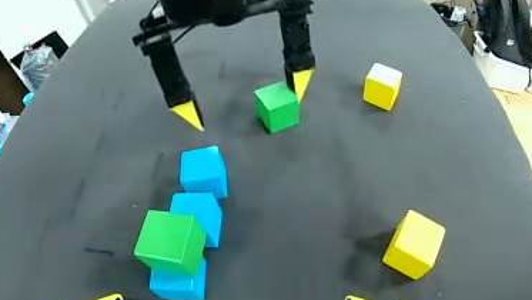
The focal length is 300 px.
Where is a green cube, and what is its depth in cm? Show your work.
Pixel: (171, 237)
Endpoints: (138, 235), (203, 248)
Size in pixels = sqrt((203 - 138)**2 + (248 - 235)**2) = 66 px
True size ~ 3.9 cm
Depth = focal length * true size / size in pixels = 300 * 3.9 / 66 = 17.7 cm
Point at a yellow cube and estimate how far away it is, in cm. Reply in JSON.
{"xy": [415, 242], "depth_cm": 16.1}
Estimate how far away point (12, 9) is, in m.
1.55
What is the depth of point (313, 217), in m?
0.22
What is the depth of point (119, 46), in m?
0.43
